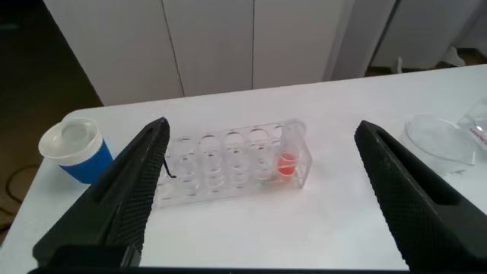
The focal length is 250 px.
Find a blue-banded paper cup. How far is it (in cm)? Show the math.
Location: (71, 144)
Opposite edges: (63, 169), (95, 122)
Size in pixels = √((95 − 63)² + (169 − 122)²) = 57 px
Actual size ≈ 7.8 cm
Depth = focal length × actual size ÷ size in pixels = 250 × 7.8 ÷ 57 = 34.2 cm
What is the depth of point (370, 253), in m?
0.320
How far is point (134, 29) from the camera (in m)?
1.037
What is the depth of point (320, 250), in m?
0.324
